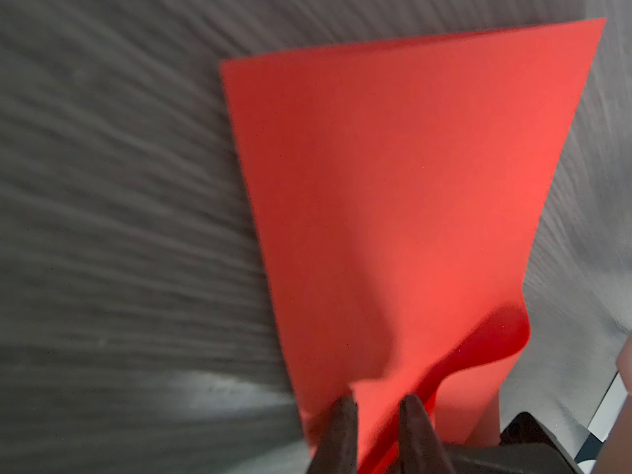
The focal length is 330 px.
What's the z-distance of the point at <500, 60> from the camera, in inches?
Approx. 2.7 in
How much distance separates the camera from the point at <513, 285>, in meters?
Approx. 0.114 m
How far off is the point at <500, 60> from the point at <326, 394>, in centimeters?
Approx. 8.6 cm
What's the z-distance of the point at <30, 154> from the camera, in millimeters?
Approx. 45 mm
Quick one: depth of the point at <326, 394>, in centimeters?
Approx. 8.6 cm
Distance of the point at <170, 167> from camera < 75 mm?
Yes
